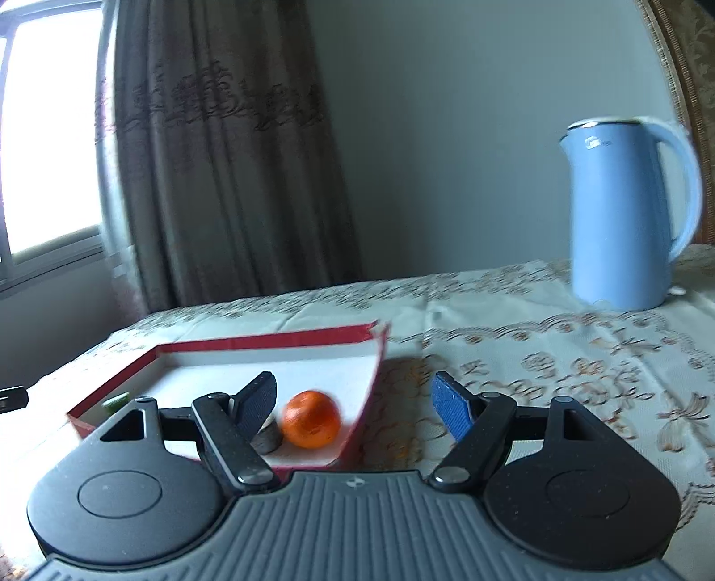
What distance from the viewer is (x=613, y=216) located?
0.294 m

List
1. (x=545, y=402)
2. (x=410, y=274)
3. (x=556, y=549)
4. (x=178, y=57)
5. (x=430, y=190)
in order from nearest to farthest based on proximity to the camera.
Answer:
(x=556, y=549) → (x=545, y=402) → (x=178, y=57) → (x=430, y=190) → (x=410, y=274)

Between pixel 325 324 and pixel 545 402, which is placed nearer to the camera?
pixel 545 402

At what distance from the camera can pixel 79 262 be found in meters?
0.754

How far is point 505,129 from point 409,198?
1.401ft

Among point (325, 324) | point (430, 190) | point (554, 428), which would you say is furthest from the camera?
point (430, 190)

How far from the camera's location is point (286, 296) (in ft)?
2.119

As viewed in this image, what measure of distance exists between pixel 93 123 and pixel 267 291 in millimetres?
823

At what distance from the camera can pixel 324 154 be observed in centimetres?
127.1

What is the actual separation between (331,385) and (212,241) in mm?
758

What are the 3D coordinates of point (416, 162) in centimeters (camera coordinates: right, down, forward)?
(21.6, -47.2, 109.4)

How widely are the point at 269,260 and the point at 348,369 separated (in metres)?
0.802

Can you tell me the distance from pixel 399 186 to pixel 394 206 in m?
0.078

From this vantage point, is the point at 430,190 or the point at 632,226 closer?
the point at 632,226

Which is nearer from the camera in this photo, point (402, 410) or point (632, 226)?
point (402, 410)

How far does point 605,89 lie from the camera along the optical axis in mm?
618

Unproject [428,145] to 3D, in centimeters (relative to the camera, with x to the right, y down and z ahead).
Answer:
(25.1, -52.0, 104.9)

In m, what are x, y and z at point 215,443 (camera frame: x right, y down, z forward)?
(-0.032, 0.034, 0.067)

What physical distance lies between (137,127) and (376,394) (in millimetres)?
918

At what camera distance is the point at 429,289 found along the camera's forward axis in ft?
1.712

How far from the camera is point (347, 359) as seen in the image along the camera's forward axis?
34.3cm

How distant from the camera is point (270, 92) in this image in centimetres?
107.2

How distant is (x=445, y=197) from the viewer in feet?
3.535
